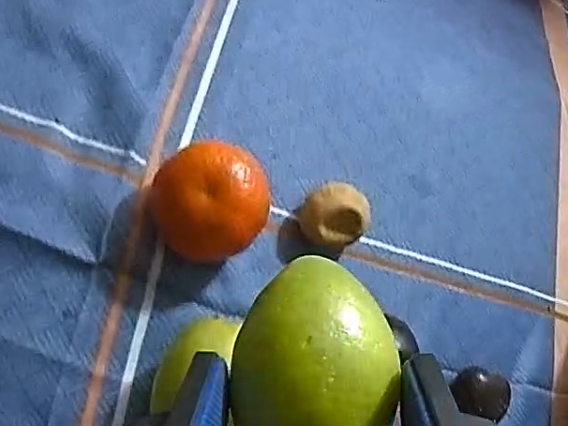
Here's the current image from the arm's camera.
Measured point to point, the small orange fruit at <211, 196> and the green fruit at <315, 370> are 0.080 meters apart.
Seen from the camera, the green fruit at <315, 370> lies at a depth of 0.110 meters.
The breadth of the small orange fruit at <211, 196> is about 0.038 meters.
